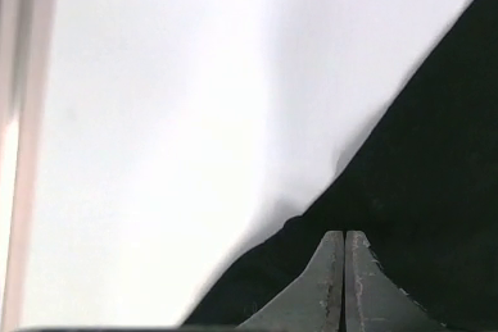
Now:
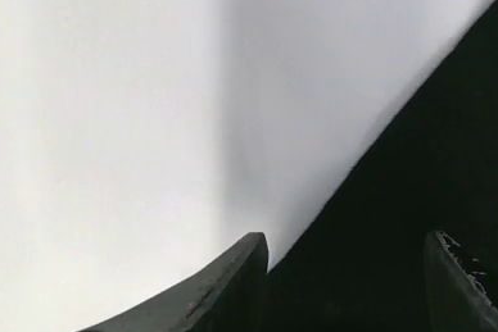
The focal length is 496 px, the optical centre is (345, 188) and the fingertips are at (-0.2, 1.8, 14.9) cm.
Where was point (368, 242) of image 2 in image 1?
[399, 155]
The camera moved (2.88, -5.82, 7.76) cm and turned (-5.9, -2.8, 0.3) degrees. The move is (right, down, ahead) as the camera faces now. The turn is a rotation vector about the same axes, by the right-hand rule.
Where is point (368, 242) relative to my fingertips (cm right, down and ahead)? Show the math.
Match in image 1: (399, 155)
Lens distortion: small
With the camera's turn undone = (399, 155) rotated by (5.9, 2.8, -0.3) degrees = (424, 102)
Parallax in y = 102 - 242 = -140 px
Pixels from centre = 102 - 188 = -86 px
Depth = (focal length * move down - pixels from centre * move ahead) / parallax = (496 * (-5.82) - (-86) * 7.76) / (-140) = (-2886.72 - (-667.36)) / (-140) = -2219.36 / (-140) = 15.9 cm
Right of the camera = (x - centre x) * depth / focal length = (368 - 345) * 15.9 / 496 = 0.7 cm
Down from the camera = (y - centre y) * depth / focal length = (242 - 188) * 15.9 / 496 = 1.7 cm
From the fingertips = (right, down, depth) - fingertips = (0.7, 1.7, 15.9) - (-0.2, 1.8, 14.9) = (0.9, -0.1, 1.0) cm
Would the fingertips close on that exact spot? maybe
